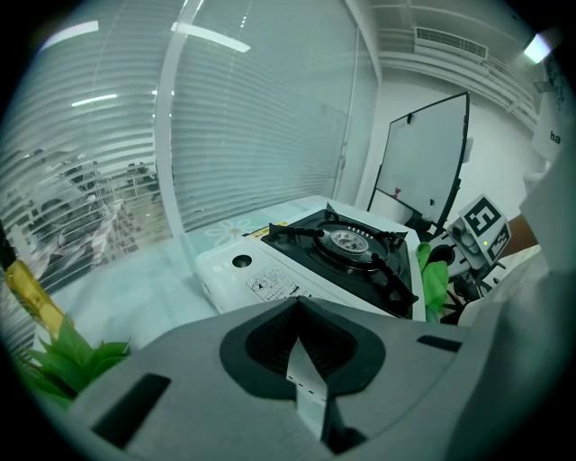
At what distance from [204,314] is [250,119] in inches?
20.36

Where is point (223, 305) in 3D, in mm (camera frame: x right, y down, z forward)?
(-65, 73, 112)

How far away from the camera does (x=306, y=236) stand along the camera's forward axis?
217mm

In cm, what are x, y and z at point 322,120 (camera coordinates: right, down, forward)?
(16.9, -60.8, 62.2)

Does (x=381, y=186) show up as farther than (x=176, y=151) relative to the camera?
Yes

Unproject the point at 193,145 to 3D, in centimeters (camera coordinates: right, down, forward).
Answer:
(-25.5, -22.0, 27.4)

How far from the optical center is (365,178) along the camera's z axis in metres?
1.76

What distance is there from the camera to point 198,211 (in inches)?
14.07

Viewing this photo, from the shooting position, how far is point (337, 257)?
0.17 meters

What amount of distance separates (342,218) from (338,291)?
0.634ft

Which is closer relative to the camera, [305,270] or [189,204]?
[305,270]

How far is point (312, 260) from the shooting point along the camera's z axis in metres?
0.17

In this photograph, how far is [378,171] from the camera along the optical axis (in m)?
1.58

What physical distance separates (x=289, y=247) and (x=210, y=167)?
0.34m

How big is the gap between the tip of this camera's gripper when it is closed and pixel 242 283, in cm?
5.9

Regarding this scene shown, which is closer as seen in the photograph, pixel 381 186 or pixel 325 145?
pixel 325 145

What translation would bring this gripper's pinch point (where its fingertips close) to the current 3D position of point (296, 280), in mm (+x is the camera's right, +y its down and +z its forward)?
(-3, 0, 27)

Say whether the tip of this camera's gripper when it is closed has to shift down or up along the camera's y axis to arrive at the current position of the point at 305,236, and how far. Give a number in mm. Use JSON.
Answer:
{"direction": "up", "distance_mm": 43}

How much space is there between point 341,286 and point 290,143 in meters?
0.59

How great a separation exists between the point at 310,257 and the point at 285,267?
0.130 feet

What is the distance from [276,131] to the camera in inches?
17.79

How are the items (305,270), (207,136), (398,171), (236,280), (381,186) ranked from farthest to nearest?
1. (381,186)
2. (398,171)
3. (207,136)
4. (305,270)
5. (236,280)

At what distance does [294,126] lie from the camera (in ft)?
1.66

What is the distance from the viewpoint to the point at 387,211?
168.4cm

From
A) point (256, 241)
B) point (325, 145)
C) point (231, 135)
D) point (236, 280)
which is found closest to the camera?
point (236, 280)

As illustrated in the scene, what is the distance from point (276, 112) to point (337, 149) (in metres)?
0.64

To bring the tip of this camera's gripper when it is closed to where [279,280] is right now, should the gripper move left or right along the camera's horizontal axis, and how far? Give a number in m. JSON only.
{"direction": "left", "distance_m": 0.021}
